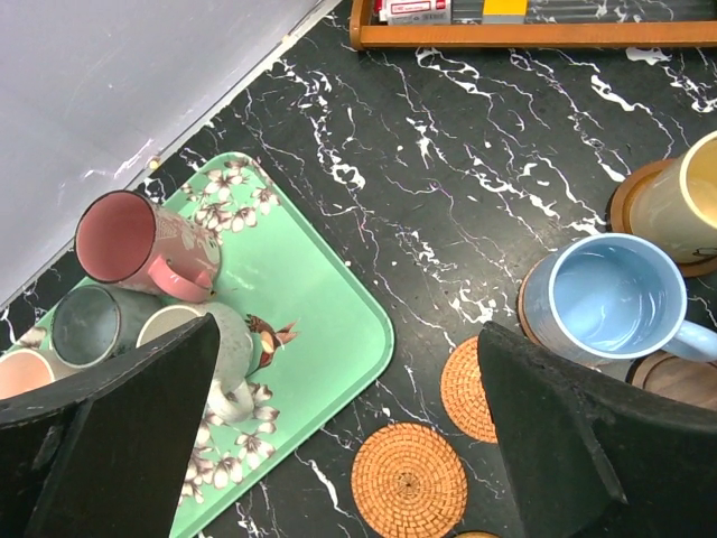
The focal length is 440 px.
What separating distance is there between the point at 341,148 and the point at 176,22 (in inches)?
8.42

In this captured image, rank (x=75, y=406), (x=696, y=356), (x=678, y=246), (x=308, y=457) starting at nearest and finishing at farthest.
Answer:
(x=75, y=406) < (x=696, y=356) < (x=678, y=246) < (x=308, y=457)

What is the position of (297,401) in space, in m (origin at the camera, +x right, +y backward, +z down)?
(-0.053, -0.445, 0.131)

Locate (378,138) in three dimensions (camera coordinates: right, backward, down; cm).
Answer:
(3.0, -48.0, -14.6)

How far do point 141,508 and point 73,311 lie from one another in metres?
0.409

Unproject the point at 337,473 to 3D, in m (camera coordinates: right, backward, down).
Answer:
(-0.012, -0.427, 0.197)

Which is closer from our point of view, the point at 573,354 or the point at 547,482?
the point at 547,482

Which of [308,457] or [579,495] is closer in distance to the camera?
[579,495]

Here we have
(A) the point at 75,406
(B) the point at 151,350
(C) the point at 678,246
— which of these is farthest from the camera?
(C) the point at 678,246

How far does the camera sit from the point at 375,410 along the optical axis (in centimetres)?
43.0

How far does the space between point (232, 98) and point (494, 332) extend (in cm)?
50.0

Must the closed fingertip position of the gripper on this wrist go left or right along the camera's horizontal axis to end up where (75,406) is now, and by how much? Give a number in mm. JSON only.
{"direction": "left", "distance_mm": 45}

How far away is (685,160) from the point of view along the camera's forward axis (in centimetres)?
30.8

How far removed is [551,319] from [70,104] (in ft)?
1.655

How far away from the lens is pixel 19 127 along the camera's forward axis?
17.17 inches

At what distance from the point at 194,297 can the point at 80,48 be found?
0.876 ft

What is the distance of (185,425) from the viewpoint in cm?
12.2

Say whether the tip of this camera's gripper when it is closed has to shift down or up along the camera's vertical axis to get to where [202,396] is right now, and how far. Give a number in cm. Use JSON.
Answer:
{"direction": "down", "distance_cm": 2.0}

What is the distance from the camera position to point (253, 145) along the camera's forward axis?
51.5 cm

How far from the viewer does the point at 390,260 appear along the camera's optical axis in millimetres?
453

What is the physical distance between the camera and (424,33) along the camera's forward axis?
0.462m

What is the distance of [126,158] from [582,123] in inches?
20.44

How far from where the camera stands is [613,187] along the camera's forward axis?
41.4 centimetres

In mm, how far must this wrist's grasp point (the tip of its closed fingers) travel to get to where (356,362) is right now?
298

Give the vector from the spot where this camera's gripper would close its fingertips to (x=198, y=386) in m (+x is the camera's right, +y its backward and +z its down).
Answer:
(-0.044, 0.017, 0.015)

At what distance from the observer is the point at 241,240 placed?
1.611ft

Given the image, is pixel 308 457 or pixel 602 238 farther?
pixel 308 457
